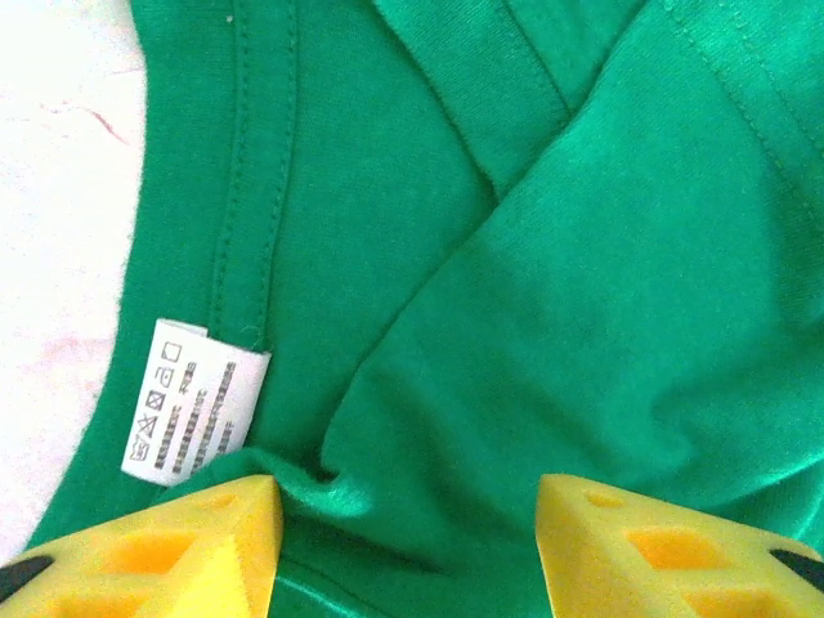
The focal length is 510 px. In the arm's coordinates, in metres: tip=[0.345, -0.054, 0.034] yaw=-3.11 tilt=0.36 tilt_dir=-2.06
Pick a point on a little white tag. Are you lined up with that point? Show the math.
Little white tag: pixel (195, 412)
Going straight down, the gripper lands at: (402, 486)
Error right in the picture: about -0.039 m
Error up in the picture: about 0.016 m
Picture right, in the arm's axes = (cos(yaw), sin(yaw)) = (cos(-3.11), sin(-3.11)) = (-1.000, -0.032)
Picture up, in the arm's axes = (-sin(yaw), cos(yaw)) = (0.032, -1.000)
Move = error right * picture right + error up * picture up = -0.039 * (-1.000, -0.032) + 0.016 * (0.032, -1.000) = (0.040, -0.015) m
Target = tip + move = (0.345, -0.054) + (0.040, -0.015) = (0.385, -0.069) m
Distance to move = sqrt(0.040^2 + (-0.015)^2) = 0.043 m
Lined up (within 0.02 m)? 0.043 >= 0.02, so no
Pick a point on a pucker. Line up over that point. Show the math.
Pucker: pixel (335, 483)
Going straight down, the gripper lands at: (402, 486)
Error right in the picture: about -0.013 m
Error up in the picture: about 0.002 m
Picture right, in the arm's axes = (cos(yaw), sin(yaw)) = (cos(-3.11), sin(-3.11)) = (-1.000, -0.032)
Picture up, in the arm's axes = (-sin(yaw), cos(yaw)) = (0.032, -1.000)
Move = error right * picture right + error up * picture up = -0.013 * (-1.000, -0.032) + 0.002 * (0.032, -1.000) = (0.013, -0.002) m
Target = tip + move = (0.345, -0.054) + (0.013, -0.002) = (0.358, -0.056) m
Distance to move = sqrt(0.013^2 + (-0.002)^2) = 0.013 m
Already lined up (within 0.02 m)? 0.013 < 0.02, so yes
